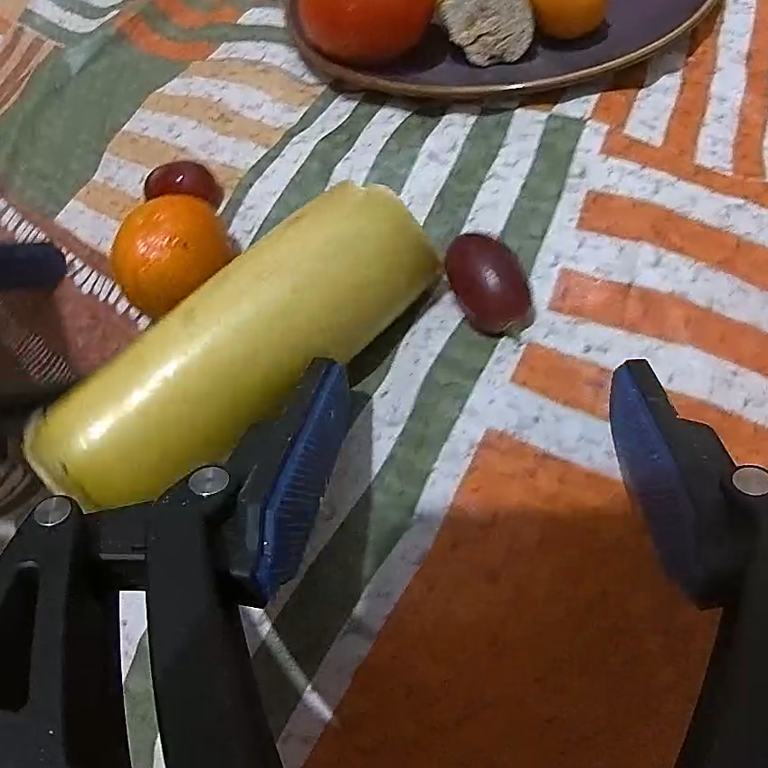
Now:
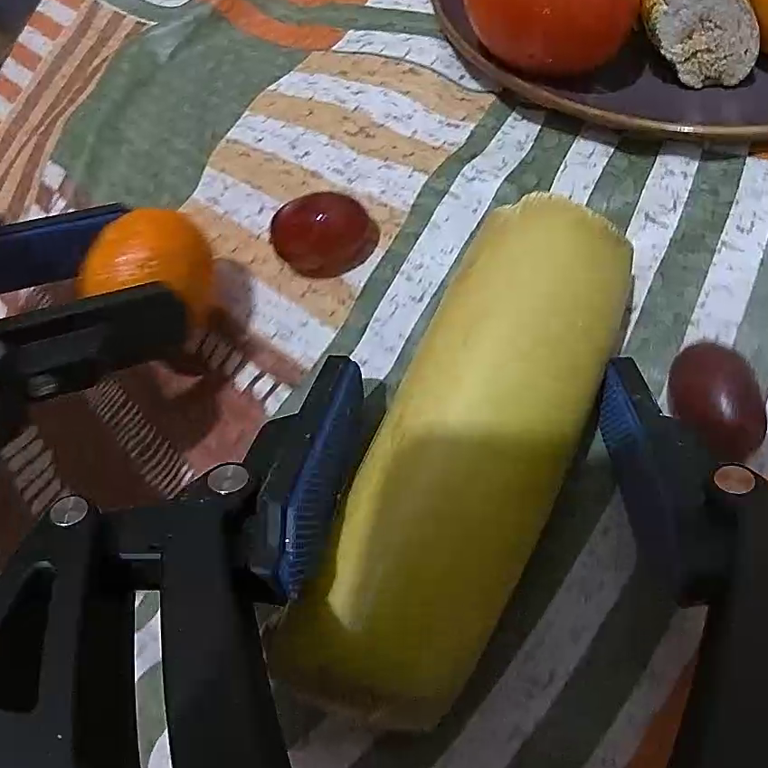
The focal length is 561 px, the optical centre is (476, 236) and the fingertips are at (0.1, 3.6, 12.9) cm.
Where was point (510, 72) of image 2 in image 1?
[333, 63]
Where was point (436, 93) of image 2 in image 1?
[281, 87]
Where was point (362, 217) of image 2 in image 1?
[212, 179]
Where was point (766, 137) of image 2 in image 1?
[530, 92]
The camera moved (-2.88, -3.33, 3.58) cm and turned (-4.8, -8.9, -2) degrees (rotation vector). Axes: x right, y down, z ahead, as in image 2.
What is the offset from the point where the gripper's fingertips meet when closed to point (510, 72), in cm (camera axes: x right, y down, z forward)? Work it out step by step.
Match in image 1: (333, 63)
Lens distortion: too large to triangulate
Estimated depth ≈ 15.6 cm
Right of the camera = (x - centre x) × depth / focal length = (510 - 476) × 15.6 / 561 = 0.9 cm
Down from the camera = (y - centre y) × depth / focal length = (72 - 236) × 15.6 / 561 = -4.6 cm
From the fingertips = (right, down, depth) - fingertips = (0.9, -4.6, 15.6) - (0.1, 3.6, 12.9) = (0.8, -8.2, 2.7) cm
Would closing now pinch that exact spot? no
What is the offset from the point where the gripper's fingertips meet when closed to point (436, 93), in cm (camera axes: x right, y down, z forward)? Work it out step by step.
Match in image 1: (281, 87)
Lens distortion: too large to triangulate
Estimated depth ≈ 17.2 cm
Right of the camera = (x - centre x) × depth / focal length = (436 - 476) × 17.2 / 561 = -1.2 cm
Down from the camera = (y - centre y) × depth / focal length = (93 - 236) × 17.2 / 561 = -4.4 cm
From the fingertips = (right, down, depth) - fingertips = (-1.2, -4.4, 17.2) - (0.1, 3.6, 12.9) = (-1.3, -8.0, 4.3) cm
Would closing now pinch that exact spot? no
